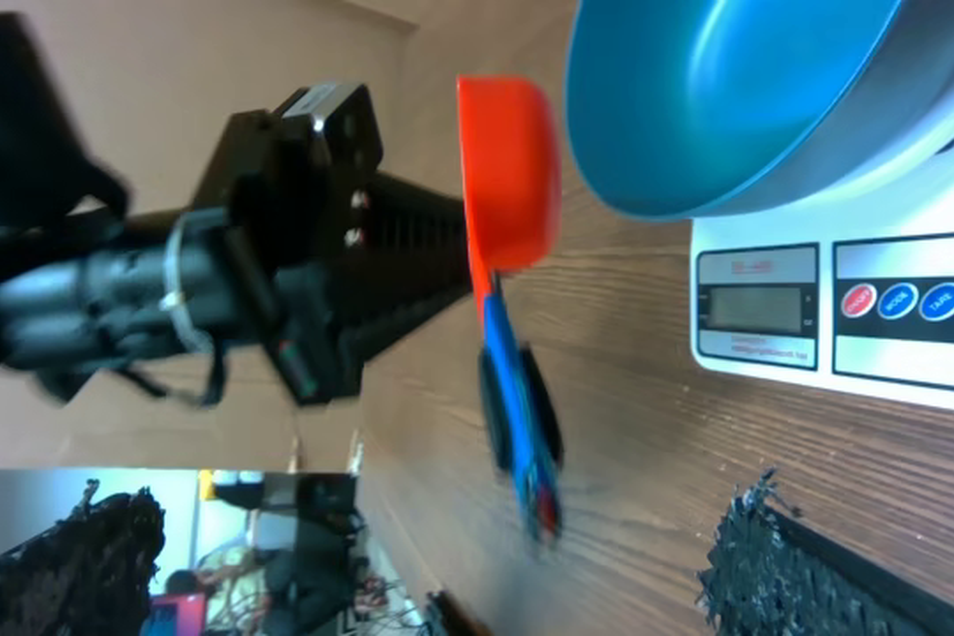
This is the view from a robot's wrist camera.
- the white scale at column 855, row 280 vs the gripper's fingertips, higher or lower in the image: Higher
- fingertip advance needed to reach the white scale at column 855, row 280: 14.5 centimeters
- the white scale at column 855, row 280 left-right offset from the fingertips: Right by 16.6 centimeters
